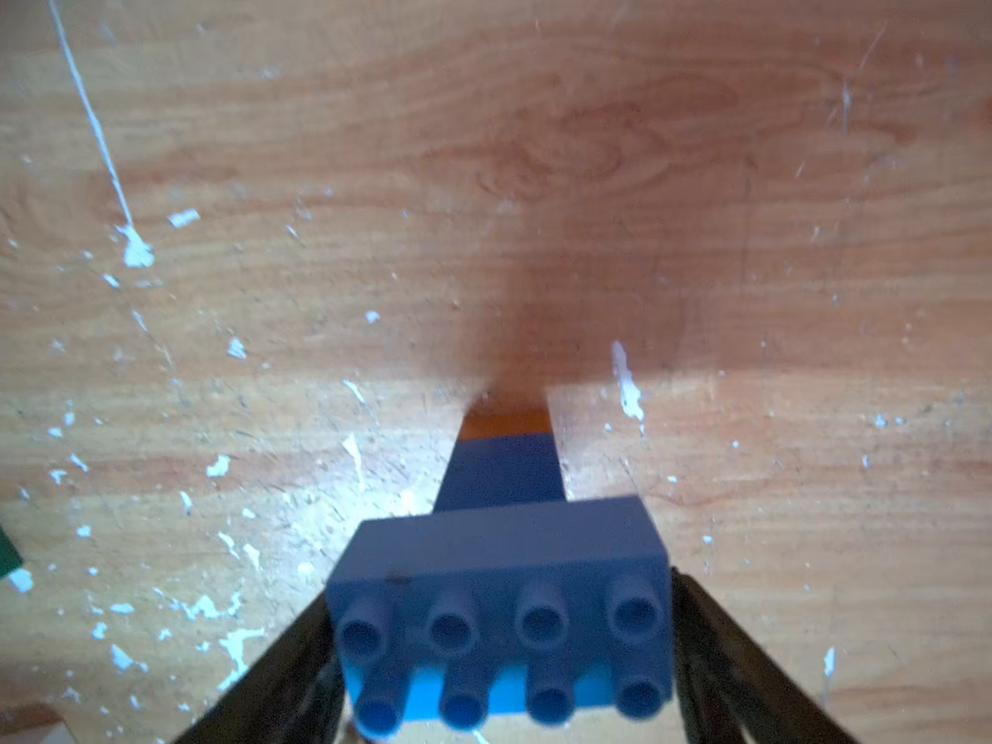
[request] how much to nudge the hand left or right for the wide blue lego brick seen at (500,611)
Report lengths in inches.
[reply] left: 0.1 in
